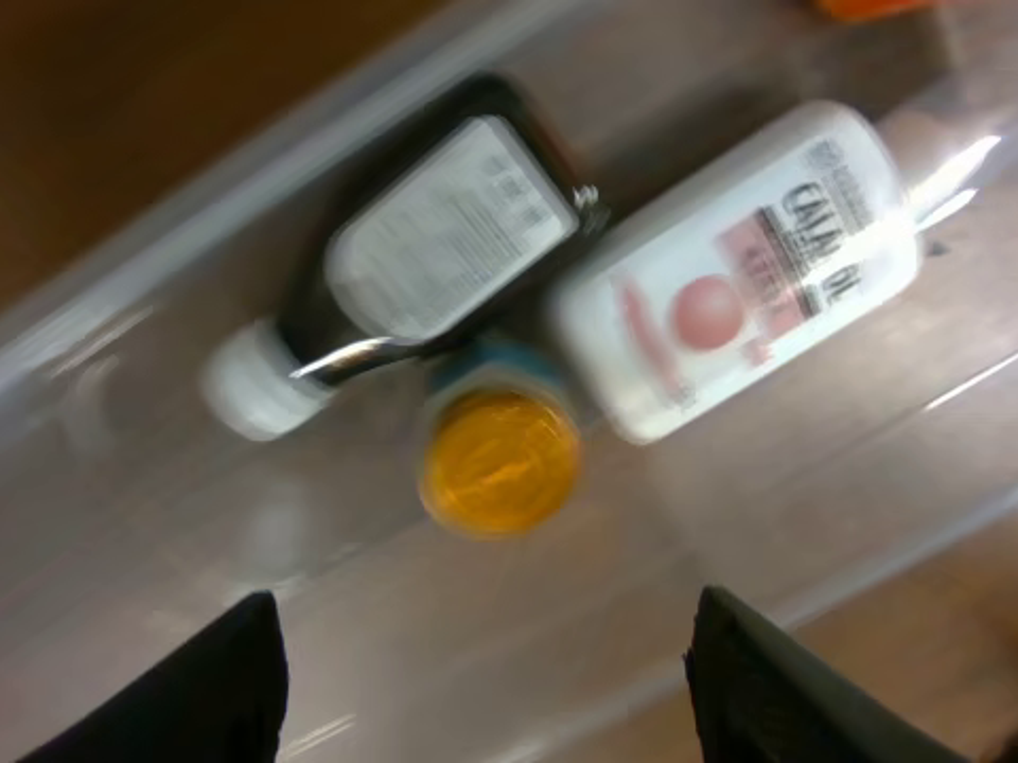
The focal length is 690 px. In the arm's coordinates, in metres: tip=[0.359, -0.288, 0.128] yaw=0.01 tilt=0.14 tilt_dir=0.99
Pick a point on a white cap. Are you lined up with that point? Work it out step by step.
White cap: pixel (264, 401)
Going straight down, the gripper lands at: (466, 404)
Gap right in the image: about -0.054 m
Gap up in the image: about -0.004 m
Image right, in the arm's axes = (cos(yaw), sin(yaw)) = (cos(0.01), sin(0.01)) = (1.000, 0.010)
Image up, in the arm's axes = (-sin(yaw), cos(yaw)) = (-0.010, 1.000)
Move = gap right * image right + gap up * image up = -0.054 * (1.000, 0.010) + (-0.004) * (-0.010, 1.000) = (-0.054, -0.005) m
Goal = tip + move = (0.359, -0.288) + (-0.054, -0.005) = (0.305, -0.293) m
Length of the move = sqrt((-0.054)^2 + (-0.005)^2) = 0.054 m
Lined up (within 0.02 m)? 0.054 >= 0.02, so no
